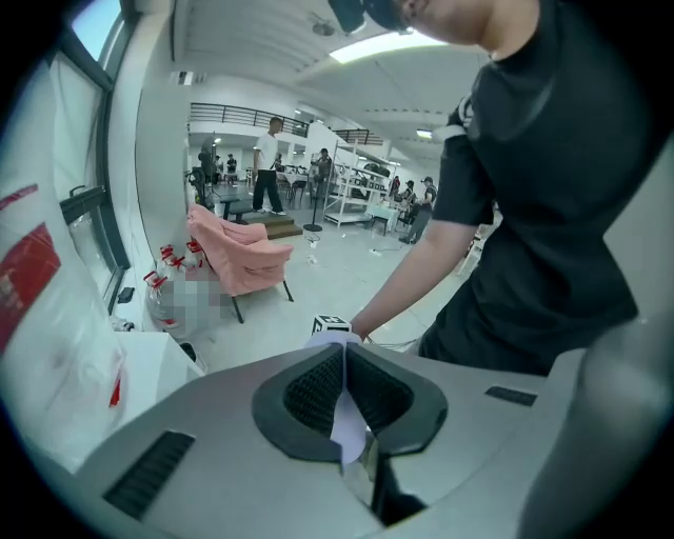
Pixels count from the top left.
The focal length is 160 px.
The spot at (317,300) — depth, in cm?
Around 158.4 cm
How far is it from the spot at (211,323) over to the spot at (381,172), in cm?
Around 487.8 cm
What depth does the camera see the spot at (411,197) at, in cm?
Around 407.7 cm
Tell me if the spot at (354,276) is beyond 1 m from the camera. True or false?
True
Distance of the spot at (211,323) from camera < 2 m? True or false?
True
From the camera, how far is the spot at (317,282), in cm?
Around 183.0 cm
